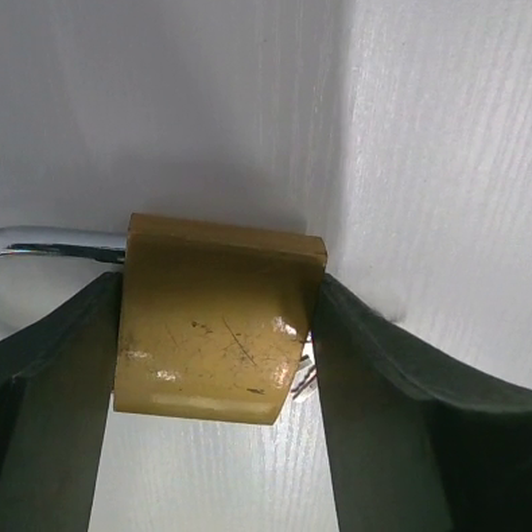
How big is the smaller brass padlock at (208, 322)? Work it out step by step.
True size ≈ 4.9 cm
Edge pixels: (121, 311), (307, 335)
Size in pixels = √((307 − 121)² + (335 − 311)²) = 188 px
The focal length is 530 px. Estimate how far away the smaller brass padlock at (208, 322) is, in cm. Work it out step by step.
Depth = focal length × true size / size in pixels = 530 × 4.9 / 188 = 13.8 cm
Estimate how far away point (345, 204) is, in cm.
13.6
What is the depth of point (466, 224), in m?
0.141
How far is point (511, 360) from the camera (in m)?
0.170
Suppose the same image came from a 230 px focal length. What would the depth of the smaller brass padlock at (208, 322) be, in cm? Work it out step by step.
Depth = focal length × true size / size in pixels = 230 × 4.9 / 188 = 6.0 cm
